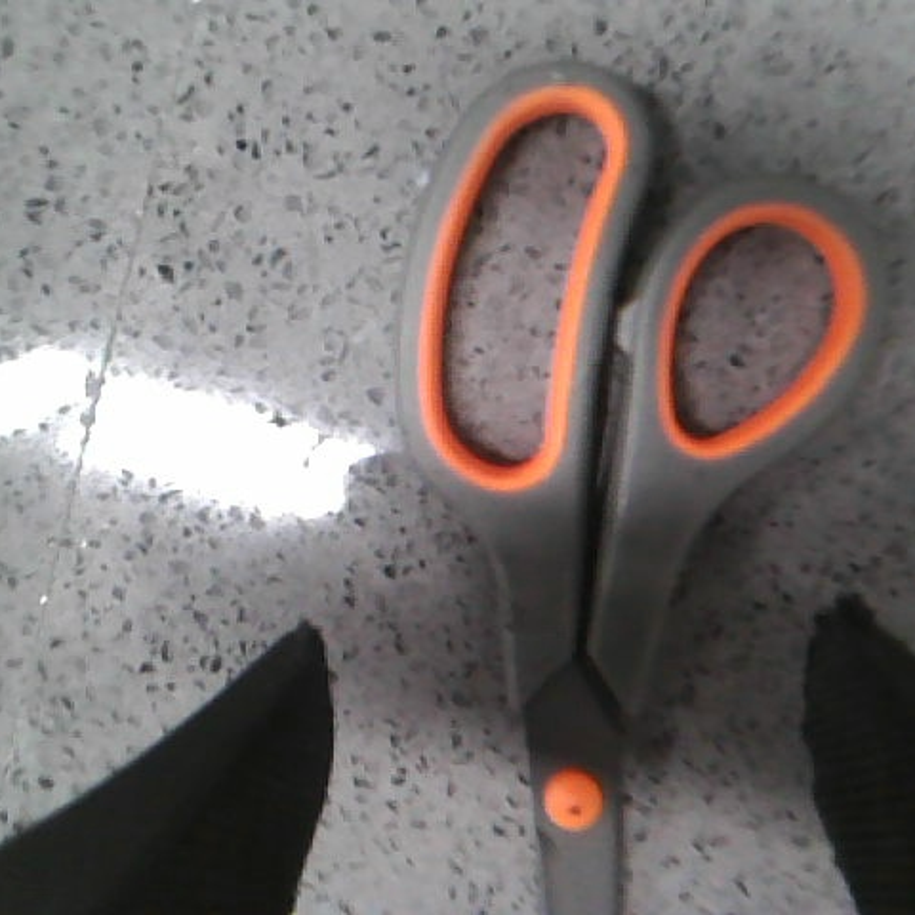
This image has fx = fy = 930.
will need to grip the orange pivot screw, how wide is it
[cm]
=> ~1.0 centimetres
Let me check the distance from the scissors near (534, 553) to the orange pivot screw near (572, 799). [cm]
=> ~4.3 centimetres
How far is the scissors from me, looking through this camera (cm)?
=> ~15.9 centimetres
